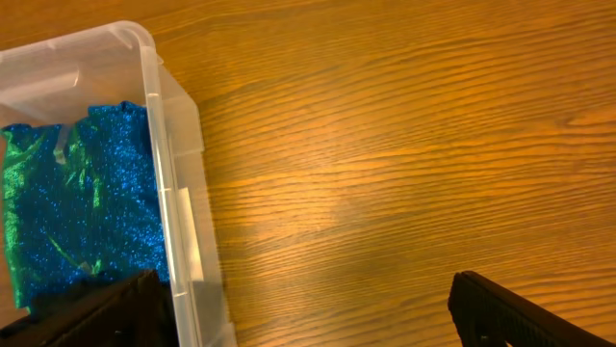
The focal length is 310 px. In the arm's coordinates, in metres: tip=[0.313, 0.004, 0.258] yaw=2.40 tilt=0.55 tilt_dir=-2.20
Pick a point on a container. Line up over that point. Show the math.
Container: at (94, 66)
Spot straight below the gripper: (322, 230)
Gap right in the image ≈ -0.222 m
Gap up in the image ≈ 0.161 m
Image right, in the arm's axes = (cos(yaw), sin(yaw)) = (cos(2.40), sin(2.40)) = (-0.737, 0.675)
Image up, in the arm's axes = (-sin(yaw), cos(yaw)) = (-0.675, -0.737)
Move = gap right × image right + gap up × image up = -0.222 × (-0.737, 0.675) + 0.161 × (-0.675, -0.737) = (0.055, -0.269) m
Goal = tip + move = (0.313, 0.004) + (0.055, -0.269) = (0.368, -0.265) m
Length of the move = √(0.055² + (-0.269)²) = 0.275 m
Lined up to begin with (within 0.02 m)? 0.275 ≥ 0.02, so no
